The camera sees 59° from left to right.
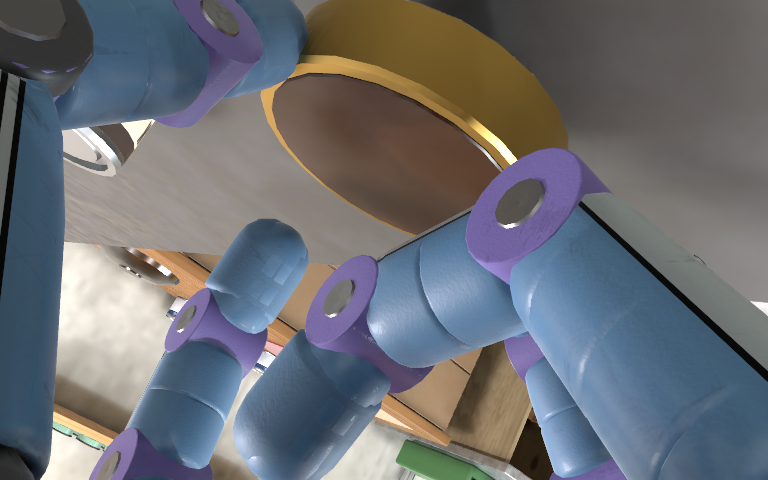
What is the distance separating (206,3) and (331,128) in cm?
5.1

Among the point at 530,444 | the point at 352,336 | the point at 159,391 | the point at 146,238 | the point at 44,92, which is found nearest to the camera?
the point at 44,92

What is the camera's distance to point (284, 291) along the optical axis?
18.5 centimetres

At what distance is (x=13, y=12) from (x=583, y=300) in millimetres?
76

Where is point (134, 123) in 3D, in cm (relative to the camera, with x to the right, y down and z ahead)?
(-10.8, -5.1, 29.6)

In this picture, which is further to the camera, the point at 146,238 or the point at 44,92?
the point at 146,238

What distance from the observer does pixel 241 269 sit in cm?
18.0

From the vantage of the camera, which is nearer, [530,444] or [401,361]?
[401,361]

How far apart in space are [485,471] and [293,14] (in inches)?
81.67

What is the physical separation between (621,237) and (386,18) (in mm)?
78

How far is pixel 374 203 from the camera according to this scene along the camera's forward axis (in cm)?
19.1

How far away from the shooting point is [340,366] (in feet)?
0.400

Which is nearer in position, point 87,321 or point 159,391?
point 159,391

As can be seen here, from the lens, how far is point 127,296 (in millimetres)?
1826

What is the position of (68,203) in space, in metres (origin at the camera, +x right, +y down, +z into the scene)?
(-0.322, -0.037, 0.695)

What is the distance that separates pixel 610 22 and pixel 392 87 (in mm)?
59

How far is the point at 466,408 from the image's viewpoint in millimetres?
2138

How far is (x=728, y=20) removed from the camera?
0.468 ft

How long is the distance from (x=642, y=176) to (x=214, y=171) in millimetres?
254

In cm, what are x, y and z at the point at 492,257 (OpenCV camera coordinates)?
(1.6, 0.3, 9.9)

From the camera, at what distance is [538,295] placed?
0.088 metres

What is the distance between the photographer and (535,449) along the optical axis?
267.3cm

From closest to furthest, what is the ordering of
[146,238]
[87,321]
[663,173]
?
[663,173], [146,238], [87,321]
